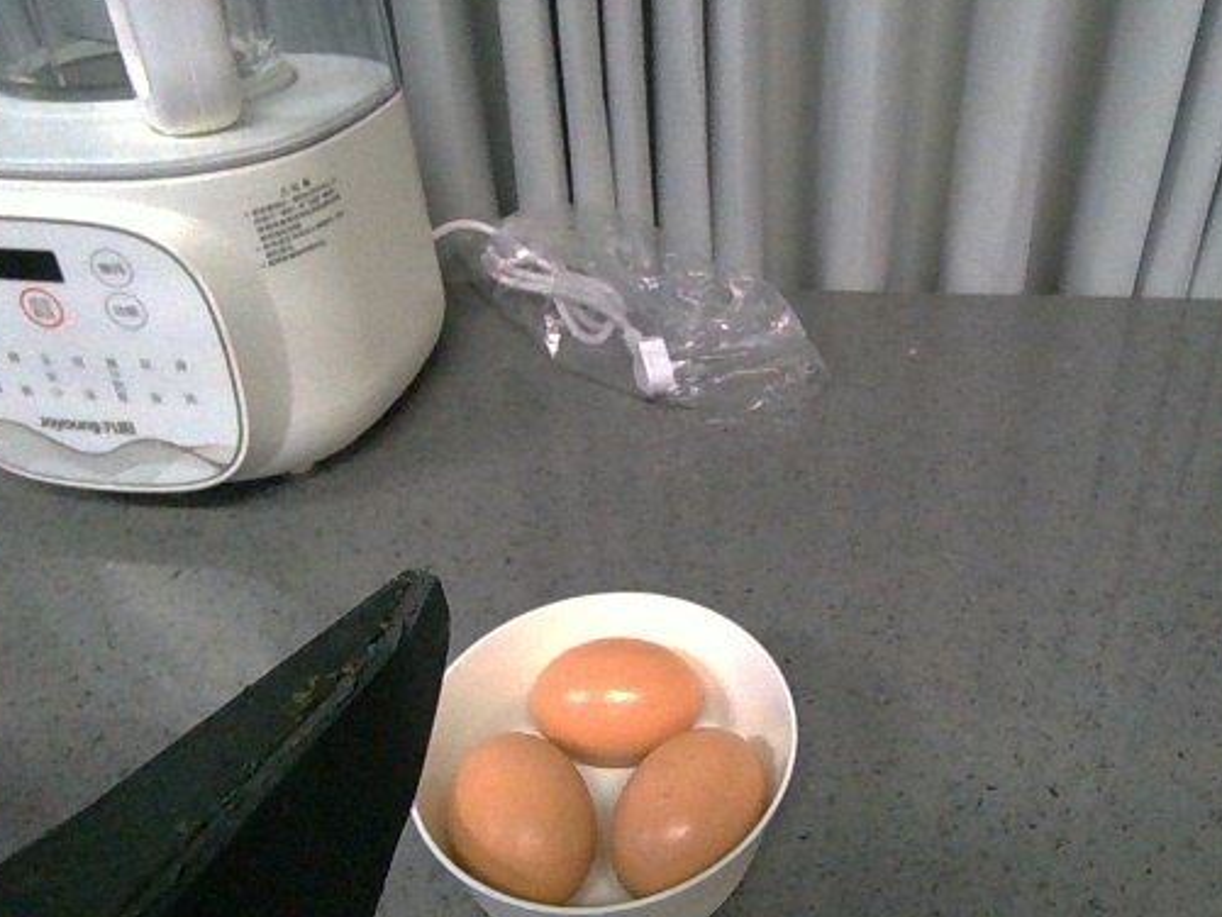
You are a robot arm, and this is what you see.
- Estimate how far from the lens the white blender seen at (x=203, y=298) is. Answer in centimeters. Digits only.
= 39.1
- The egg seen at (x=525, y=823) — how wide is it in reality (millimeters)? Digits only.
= 45
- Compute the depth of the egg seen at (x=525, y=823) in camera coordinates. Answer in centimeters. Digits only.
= 27.5
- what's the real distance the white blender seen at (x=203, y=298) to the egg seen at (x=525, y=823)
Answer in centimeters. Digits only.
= 25.2
